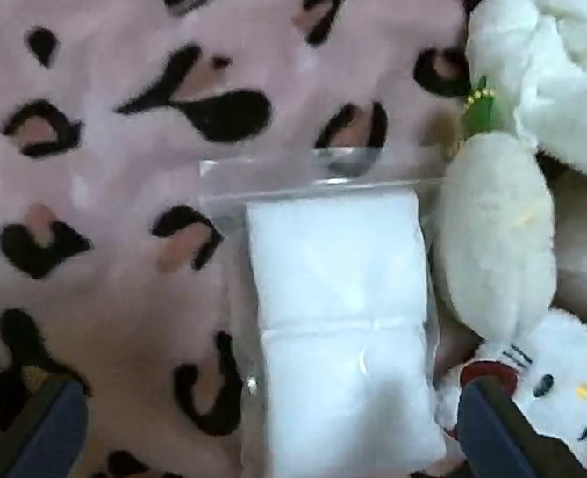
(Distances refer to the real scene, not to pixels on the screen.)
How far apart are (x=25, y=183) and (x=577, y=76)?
0.199m

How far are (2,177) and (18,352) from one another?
0.061m

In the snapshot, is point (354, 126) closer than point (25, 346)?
No

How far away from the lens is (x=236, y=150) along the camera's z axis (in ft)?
0.601

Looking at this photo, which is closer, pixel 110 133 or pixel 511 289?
pixel 511 289

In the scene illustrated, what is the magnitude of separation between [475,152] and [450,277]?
3.9 cm

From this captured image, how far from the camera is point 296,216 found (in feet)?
0.555

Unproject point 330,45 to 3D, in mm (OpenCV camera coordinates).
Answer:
(14, -73, 194)

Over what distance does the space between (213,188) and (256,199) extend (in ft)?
0.050

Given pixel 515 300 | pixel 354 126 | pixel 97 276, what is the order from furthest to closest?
pixel 354 126, pixel 97 276, pixel 515 300

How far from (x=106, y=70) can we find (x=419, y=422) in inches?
6.24

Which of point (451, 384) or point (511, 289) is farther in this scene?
point (451, 384)

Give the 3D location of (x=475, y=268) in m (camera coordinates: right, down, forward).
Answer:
(0.053, 0.009, 0.151)

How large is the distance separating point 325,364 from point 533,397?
72 mm

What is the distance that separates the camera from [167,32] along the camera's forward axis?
18.3 cm

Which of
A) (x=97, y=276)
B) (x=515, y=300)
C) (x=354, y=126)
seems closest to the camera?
(x=515, y=300)

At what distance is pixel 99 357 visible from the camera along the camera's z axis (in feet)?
0.553

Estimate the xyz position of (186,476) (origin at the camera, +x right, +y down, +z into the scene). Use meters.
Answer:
(-0.037, 0.084, 0.176)

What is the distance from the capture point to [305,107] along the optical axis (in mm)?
190

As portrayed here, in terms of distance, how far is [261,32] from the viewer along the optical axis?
0.189 metres

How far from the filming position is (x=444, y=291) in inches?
6.55

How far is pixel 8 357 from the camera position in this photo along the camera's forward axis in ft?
0.533

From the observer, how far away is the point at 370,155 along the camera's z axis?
19.6cm
